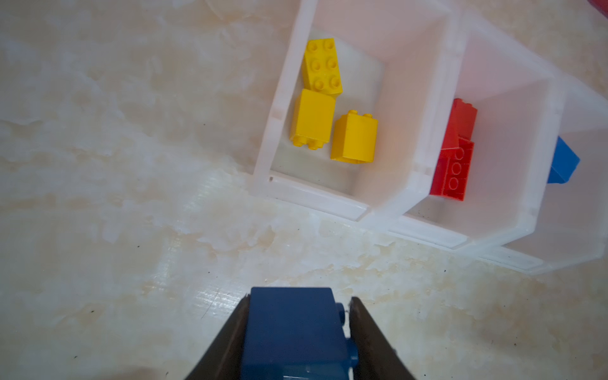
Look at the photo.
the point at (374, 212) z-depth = 188 mm
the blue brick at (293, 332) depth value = 79 mm
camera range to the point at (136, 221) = 190 mm
